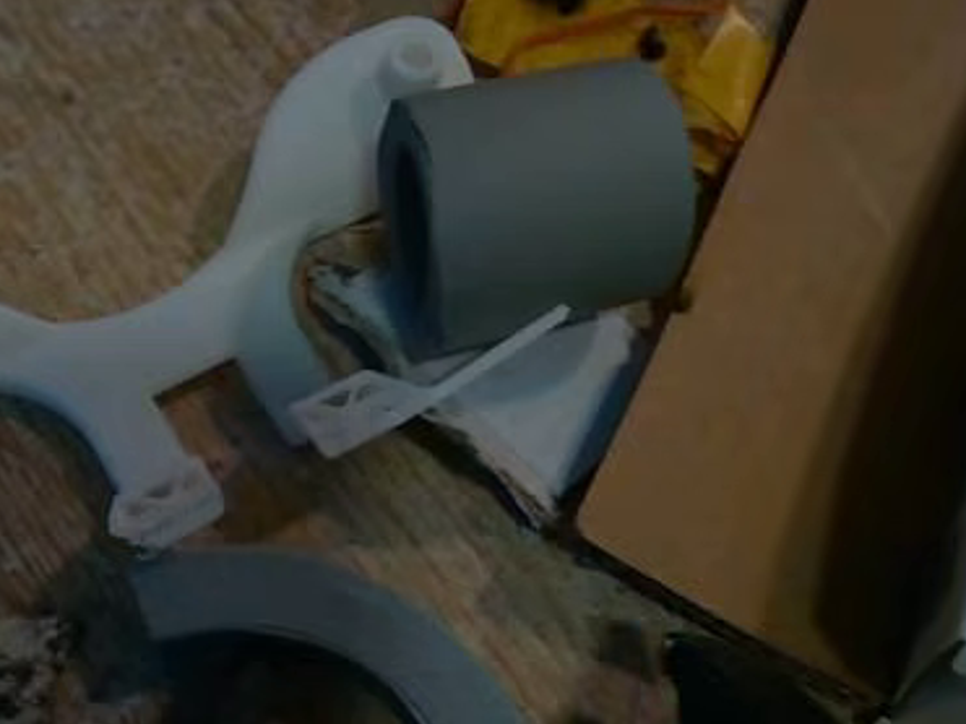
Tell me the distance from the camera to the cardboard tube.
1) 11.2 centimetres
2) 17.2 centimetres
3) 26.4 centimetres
1) 11.2 centimetres
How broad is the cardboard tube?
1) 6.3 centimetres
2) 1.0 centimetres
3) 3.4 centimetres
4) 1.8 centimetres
3) 3.4 centimetres
